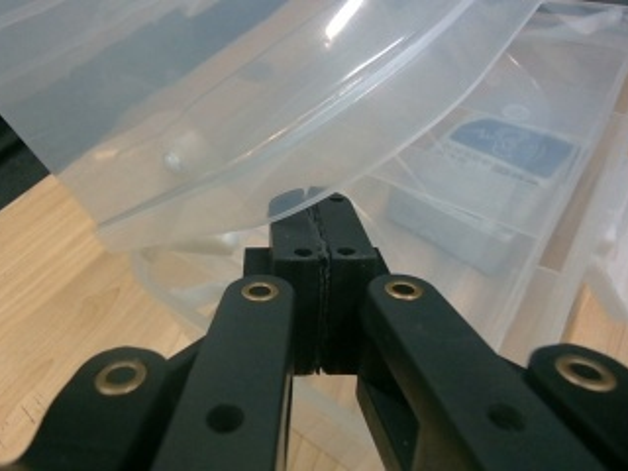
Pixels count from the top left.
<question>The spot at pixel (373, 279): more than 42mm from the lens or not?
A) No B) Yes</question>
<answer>B</answer>
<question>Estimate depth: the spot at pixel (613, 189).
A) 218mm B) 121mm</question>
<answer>A</answer>
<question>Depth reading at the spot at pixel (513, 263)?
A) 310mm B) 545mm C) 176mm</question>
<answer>A</answer>
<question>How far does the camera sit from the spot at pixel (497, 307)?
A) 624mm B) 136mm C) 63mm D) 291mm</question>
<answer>D</answer>
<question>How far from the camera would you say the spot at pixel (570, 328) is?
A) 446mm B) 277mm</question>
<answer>B</answer>
